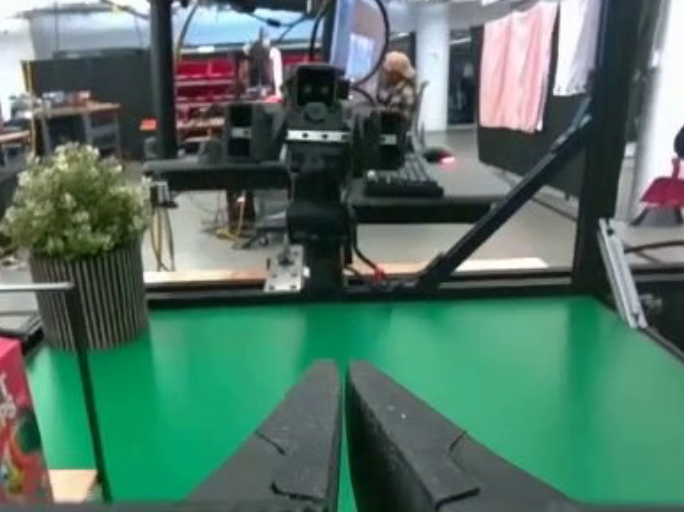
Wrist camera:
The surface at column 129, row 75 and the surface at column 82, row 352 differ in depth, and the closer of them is the surface at column 82, row 352.
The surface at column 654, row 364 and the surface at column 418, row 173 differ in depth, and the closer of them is the surface at column 654, row 364.
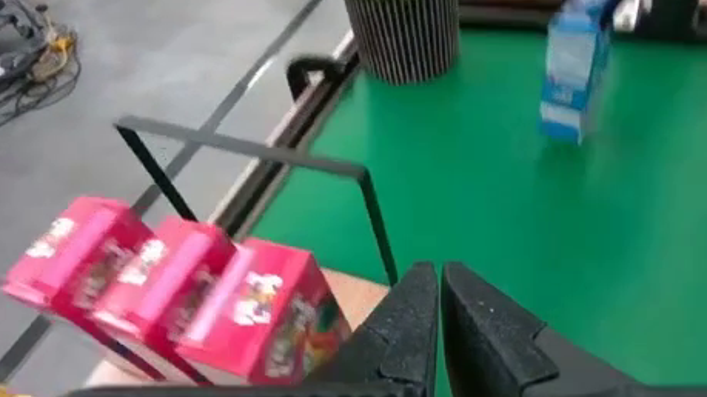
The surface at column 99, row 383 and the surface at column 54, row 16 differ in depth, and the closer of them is the surface at column 99, row 383.
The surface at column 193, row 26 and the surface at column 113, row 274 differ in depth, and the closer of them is the surface at column 113, row 274.
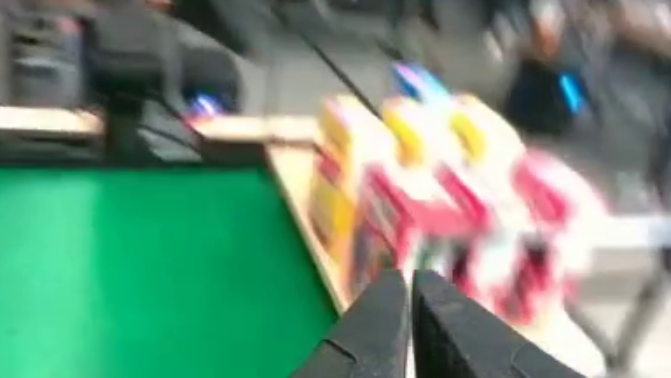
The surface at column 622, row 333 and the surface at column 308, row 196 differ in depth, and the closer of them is the surface at column 308, row 196.
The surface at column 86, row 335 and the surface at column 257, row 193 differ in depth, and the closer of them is the surface at column 86, row 335.
